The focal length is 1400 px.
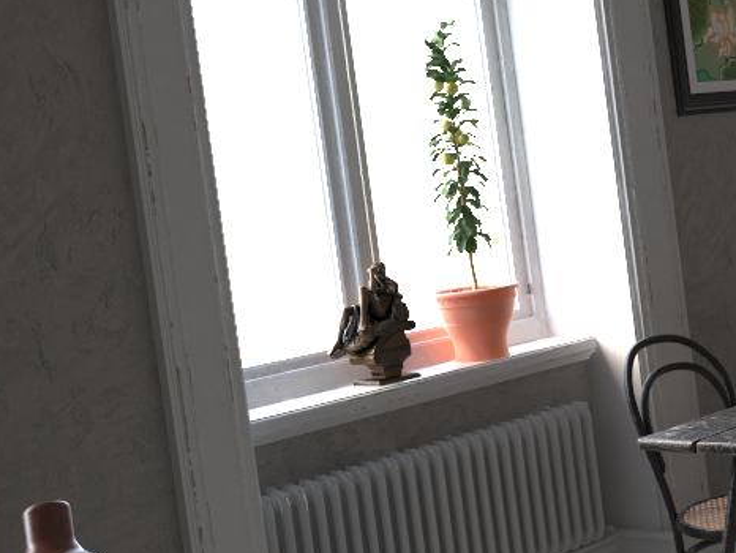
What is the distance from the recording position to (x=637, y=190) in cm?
408

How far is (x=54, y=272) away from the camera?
3.01 m

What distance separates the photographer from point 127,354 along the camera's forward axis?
3099 mm

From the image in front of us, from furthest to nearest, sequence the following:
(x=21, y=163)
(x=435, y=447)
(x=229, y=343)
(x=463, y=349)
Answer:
(x=463, y=349) → (x=435, y=447) → (x=229, y=343) → (x=21, y=163)

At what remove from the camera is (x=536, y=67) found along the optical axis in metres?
4.26

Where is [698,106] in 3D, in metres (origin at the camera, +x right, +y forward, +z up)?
(1.03, 4.29, 0.53)

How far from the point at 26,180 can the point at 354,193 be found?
3.85 ft

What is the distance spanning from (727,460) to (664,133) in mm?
1059

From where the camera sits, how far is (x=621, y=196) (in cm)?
408

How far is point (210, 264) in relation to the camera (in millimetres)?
3194

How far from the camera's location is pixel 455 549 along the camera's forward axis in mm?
3829

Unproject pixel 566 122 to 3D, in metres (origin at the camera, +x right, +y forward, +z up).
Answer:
(0.60, 4.20, 0.47)

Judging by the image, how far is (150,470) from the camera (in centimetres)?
312

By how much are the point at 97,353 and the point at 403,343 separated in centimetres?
102

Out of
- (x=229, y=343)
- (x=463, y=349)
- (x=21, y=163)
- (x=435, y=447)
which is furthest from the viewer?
(x=463, y=349)

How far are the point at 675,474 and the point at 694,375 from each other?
31 centimetres

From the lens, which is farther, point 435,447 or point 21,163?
point 435,447

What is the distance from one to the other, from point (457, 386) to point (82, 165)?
130 centimetres

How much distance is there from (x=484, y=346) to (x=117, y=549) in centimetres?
131

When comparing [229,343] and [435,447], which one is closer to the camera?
[229,343]

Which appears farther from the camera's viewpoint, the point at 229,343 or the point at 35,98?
the point at 229,343

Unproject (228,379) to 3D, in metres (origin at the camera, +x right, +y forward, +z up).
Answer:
(-0.31, 3.21, -0.23)

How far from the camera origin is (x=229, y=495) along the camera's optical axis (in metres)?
3.20
